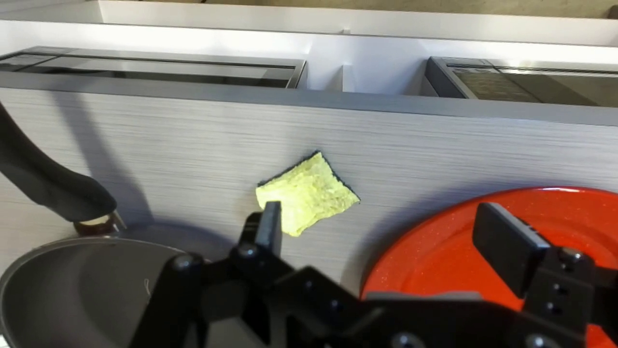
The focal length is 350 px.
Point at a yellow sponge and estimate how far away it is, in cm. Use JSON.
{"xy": [311, 190], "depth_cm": 27.2}
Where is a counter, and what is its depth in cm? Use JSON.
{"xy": [183, 145], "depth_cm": 28.3}
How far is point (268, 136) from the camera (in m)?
0.270
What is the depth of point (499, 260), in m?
0.140
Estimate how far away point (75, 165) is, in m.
0.306
